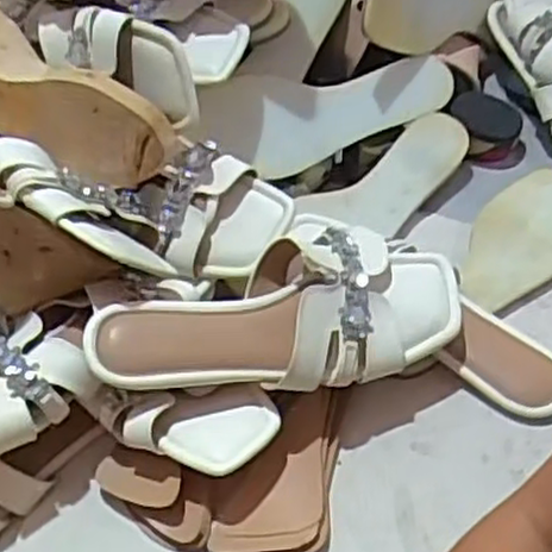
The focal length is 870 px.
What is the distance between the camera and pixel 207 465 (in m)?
0.52

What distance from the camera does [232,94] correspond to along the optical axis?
2.171 feet

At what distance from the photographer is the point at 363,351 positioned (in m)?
0.55

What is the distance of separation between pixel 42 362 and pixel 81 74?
196mm

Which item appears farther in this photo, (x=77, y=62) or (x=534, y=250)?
(x=534, y=250)

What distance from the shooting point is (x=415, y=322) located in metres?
0.58

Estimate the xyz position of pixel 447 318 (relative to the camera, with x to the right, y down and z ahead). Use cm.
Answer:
(11.6, 2.9, 58.4)

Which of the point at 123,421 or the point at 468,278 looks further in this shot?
the point at 468,278

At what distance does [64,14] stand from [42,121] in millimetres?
81

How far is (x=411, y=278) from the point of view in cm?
58.5

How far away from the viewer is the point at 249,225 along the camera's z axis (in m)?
0.62

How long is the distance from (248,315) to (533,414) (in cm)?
20.1

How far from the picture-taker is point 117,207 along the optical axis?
603mm

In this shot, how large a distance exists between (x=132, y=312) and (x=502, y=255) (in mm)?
287

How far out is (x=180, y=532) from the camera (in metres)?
0.54

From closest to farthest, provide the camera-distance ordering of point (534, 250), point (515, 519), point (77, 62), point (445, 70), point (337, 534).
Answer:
point (515, 519)
point (337, 534)
point (77, 62)
point (534, 250)
point (445, 70)

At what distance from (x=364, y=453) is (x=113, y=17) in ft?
1.12

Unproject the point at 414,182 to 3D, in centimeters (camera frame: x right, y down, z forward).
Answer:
(11.1, -7.5, 70.1)

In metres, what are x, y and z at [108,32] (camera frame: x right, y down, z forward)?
(-0.112, -0.162, 0.590)

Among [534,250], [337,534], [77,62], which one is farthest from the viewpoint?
[534,250]

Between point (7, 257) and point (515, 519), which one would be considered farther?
point (7, 257)

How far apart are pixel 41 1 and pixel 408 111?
0.30 m

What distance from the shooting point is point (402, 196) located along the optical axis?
2.282 feet
